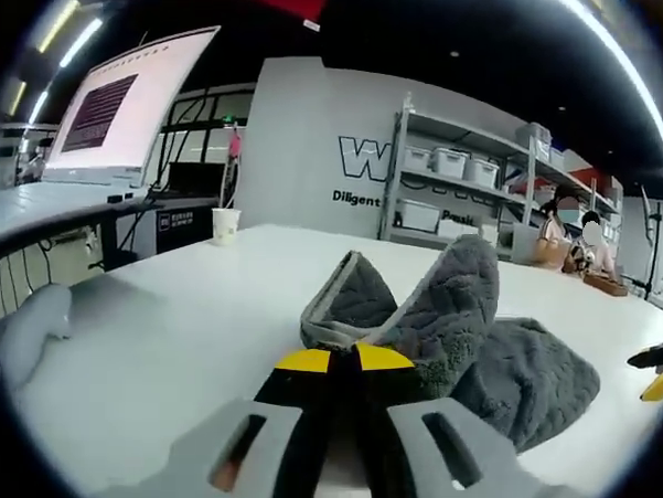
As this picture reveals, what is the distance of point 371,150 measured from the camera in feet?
8.102

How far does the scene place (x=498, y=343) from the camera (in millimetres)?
188

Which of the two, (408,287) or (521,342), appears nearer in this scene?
(521,342)

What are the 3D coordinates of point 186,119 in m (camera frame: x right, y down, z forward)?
(-2.486, -2.152, 2.943)

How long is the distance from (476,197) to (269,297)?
115.29 inches

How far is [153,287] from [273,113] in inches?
105.26

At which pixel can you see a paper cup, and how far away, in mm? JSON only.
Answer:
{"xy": [224, 223], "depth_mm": 502}

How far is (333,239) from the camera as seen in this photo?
2.727 feet

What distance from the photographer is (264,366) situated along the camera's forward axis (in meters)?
0.176

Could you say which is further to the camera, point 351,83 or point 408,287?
point 351,83

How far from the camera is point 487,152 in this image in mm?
2296

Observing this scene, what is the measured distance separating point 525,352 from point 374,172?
2563 mm

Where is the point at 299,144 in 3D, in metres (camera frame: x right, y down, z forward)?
(-0.370, -1.178, 2.430)

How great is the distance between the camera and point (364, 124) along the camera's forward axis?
240.5cm

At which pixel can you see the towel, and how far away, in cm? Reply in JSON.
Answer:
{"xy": [457, 332], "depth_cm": 11.2}

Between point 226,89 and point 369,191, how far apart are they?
278.4cm

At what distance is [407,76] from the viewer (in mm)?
2214

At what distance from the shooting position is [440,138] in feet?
7.519

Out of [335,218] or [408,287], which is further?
[335,218]
